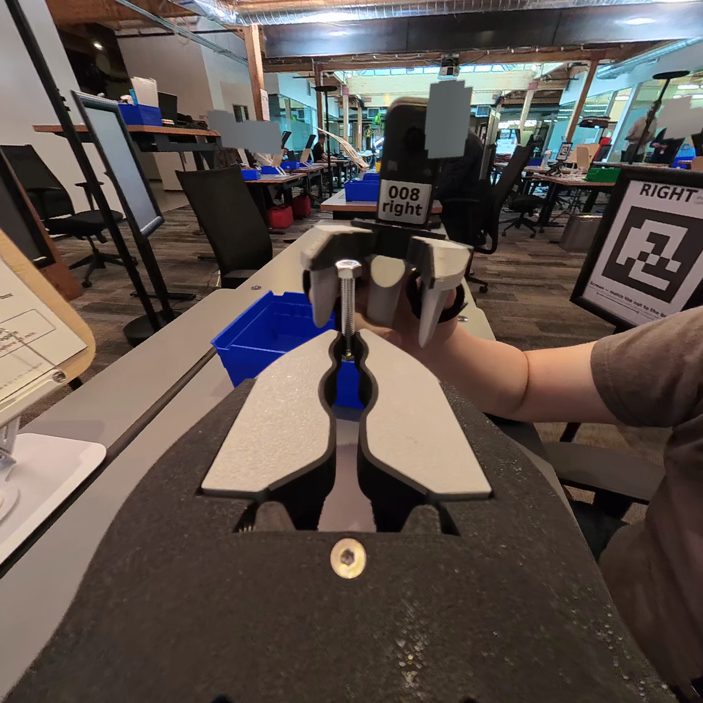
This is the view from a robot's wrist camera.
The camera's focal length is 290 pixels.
> When you look at this picture and think about how far things are from the camera, which would you say is nearer, the spot at <255, 284> or the spot at <29, 183>?
The spot at <255, 284>
> When you look at this picture and think about how far things are from the camera, which would you say is nearer, the spot at <512, 7> or the spot at <163, 259>?
The spot at <163, 259>
> When you look at this picture and think about how far things are from the camera, which would you say is nearer, the spot at <461, 229> or the spot at <276, 199>?
The spot at <461, 229>
> Tell me the distance from the viewpoint to the spot at <585, 445>. I need it in metres.
0.55 m
> How far apart, point to point, are the spot at <255, 284> and the spot at <276, 199> (metres)?
4.57 m
